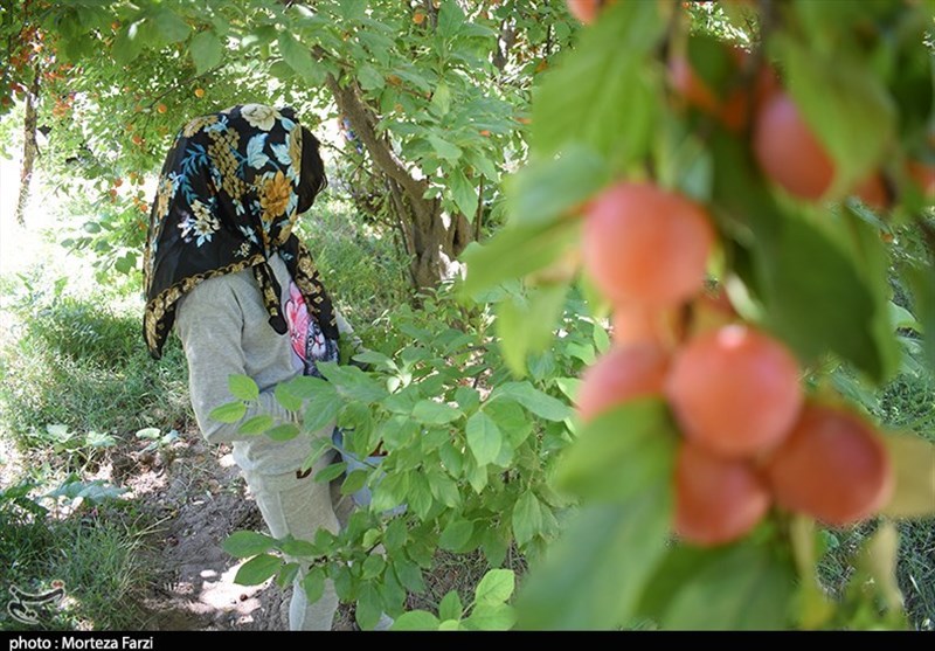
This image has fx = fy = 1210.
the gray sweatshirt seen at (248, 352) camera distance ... 2.8 m.
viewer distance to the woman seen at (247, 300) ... 2.8 m.
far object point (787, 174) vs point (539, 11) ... Point (539, 11).
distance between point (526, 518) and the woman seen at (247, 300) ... 0.9 m.
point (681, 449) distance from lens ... 1.2 m.
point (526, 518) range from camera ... 2.2 m.
